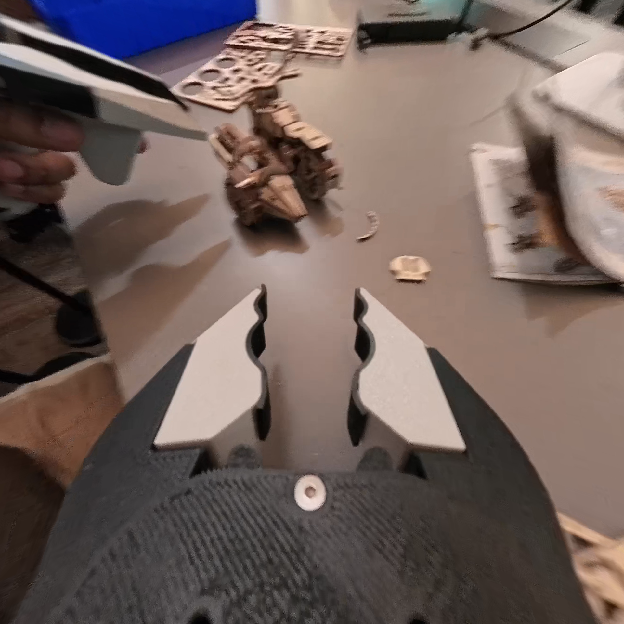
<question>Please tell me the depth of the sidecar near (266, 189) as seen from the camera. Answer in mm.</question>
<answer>199</answer>
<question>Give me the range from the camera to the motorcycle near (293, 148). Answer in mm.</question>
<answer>217</answer>
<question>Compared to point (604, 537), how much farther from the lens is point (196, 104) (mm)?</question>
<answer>178</answer>
